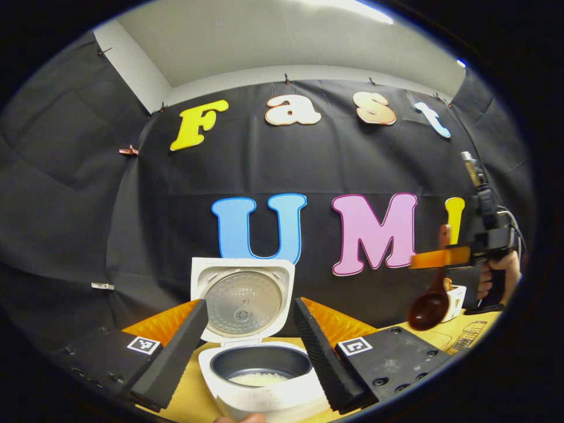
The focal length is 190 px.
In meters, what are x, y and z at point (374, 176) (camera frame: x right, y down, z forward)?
(0.344, -0.144, 0.622)

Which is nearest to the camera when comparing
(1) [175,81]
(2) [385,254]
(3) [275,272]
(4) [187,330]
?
(4) [187,330]

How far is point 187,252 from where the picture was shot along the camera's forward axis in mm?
608

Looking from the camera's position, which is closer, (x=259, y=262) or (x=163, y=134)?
(x=259, y=262)

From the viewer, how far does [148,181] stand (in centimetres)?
67.1

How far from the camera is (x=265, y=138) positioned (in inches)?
27.65

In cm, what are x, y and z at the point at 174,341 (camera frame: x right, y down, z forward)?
(-5.3, 7.9, 6.4)

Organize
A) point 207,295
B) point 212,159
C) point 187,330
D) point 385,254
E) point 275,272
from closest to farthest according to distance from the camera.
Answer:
point 187,330
point 207,295
point 275,272
point 385,254
point 212,159

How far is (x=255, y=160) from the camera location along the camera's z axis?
67.4cm

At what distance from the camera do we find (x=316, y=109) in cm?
73.3

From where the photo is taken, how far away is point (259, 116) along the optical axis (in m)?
0.744

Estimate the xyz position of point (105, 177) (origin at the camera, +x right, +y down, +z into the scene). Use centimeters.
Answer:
(-71.4, -17.3, 50.6)

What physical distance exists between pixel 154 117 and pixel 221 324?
123.0 centimetres

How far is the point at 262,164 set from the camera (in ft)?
2.202

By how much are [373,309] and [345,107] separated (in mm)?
976

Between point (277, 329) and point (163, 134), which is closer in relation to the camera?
point (277, 329)

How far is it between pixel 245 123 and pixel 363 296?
92.6 cm

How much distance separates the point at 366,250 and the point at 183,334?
0.614m

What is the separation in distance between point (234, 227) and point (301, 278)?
0.980 ft

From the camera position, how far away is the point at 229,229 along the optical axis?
61.3cm

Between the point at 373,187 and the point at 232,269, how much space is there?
1.812ft

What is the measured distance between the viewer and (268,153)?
68.3 centimetres
